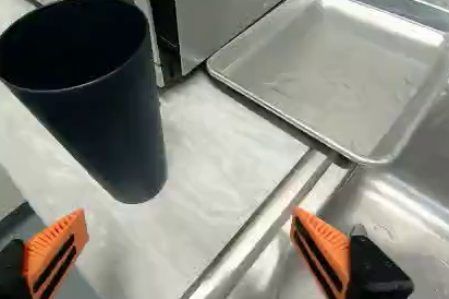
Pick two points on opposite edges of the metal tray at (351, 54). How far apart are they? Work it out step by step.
True size ≈ 24.2 cm
Edge pixels: (274, 8), (432, 103)
Size in pixels = √((432 − 274)² + (103 − 8)²) = 184 px
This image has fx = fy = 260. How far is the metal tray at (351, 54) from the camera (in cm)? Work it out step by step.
Distance from the camera = focal length × true size / size in pixels = 260 × 24.2 / 184 = 34.2 cm
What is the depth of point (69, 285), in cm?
98.5
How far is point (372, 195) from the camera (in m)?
0.46
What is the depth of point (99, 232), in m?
0.27
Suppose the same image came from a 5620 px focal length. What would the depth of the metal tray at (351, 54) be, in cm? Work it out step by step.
Distance from the camera = focal length × true size / size in pixels = 5620 × 24.2 / 184 = 739.2 cm
